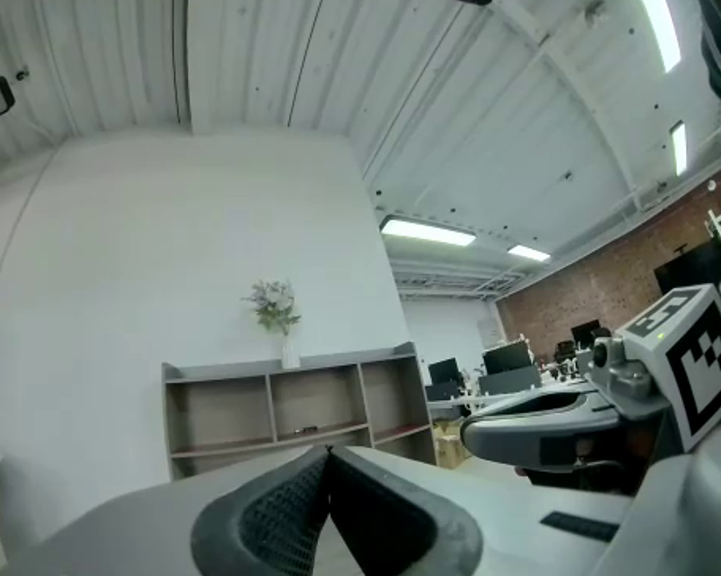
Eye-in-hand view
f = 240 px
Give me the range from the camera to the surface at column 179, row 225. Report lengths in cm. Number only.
89.8
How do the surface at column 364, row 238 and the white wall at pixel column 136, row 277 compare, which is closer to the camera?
white wall at pixel column 136, row 277
